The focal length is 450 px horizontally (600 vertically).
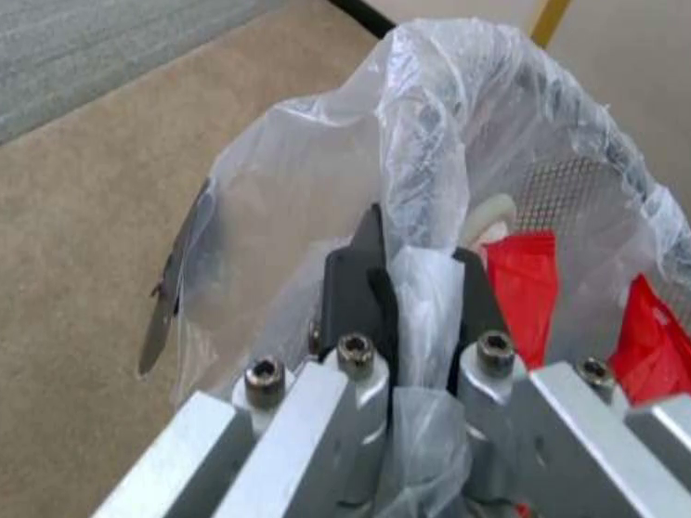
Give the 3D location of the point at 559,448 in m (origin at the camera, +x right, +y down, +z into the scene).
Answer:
(0.037, 0.024, 0.076)

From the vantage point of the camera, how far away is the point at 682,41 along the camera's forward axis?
1018mm

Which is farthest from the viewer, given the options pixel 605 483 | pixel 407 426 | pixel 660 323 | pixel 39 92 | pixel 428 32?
pixel 39 92

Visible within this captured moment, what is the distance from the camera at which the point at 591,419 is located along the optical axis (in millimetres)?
73

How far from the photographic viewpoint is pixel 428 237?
111mm

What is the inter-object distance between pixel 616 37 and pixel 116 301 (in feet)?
3.83

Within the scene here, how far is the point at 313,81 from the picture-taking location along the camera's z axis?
1.00 m

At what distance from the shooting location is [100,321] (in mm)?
527

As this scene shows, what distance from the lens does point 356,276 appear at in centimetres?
11.4

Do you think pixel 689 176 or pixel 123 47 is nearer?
pixel 123 47

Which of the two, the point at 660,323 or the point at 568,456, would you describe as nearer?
the point at 568,456

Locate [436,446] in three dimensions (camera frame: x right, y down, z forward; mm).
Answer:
(19, 29, 93)

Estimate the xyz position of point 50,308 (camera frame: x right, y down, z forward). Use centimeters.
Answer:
(-33.4, 4.2, 51.3)

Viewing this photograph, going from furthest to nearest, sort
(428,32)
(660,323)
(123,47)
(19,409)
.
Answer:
(123,47) > (19,409) > (660,323) > (428,32)

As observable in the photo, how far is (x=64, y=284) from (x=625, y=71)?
4.039 feet

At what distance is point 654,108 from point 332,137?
124.6cm

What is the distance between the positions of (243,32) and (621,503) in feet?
3.52

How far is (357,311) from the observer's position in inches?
4.21

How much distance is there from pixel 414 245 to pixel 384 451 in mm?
37

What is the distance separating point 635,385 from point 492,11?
111.1 cm

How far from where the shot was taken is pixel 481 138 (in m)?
0.17

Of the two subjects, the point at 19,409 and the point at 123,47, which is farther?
the point at 123,47

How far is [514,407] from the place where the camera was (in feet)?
0.29
